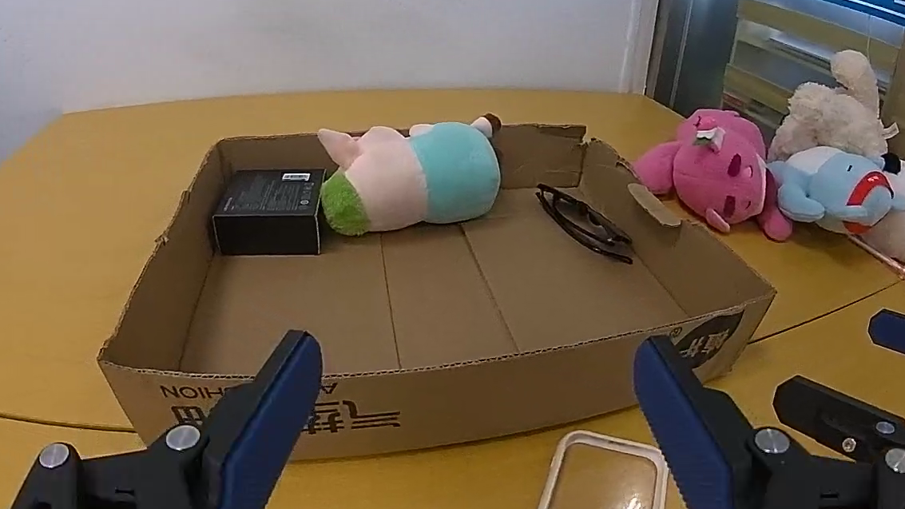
Query: Is the breadth of the plush toy seen at <439, 173> smaller than 0.05 metres? Answer yes or no.
Result: No
Query: The plush toy seen at <439, 173> length?
Result: 0.171 metres
Query: depth from camera for the cardboard box seen at <479, 328>
Result: 0.374 metres
Query: How far is the black box seen at <266, 213> from where the picture was taken?
Result: 0.409 metres
Query: How much is the distance from the plush toy seen at <439, 173> to the black box seen at <266, 213>?
Result: 0.165 metres
Query: Guess how far the plush toy seen at <439, 173> is from the lens.
Result: 0.460 metres
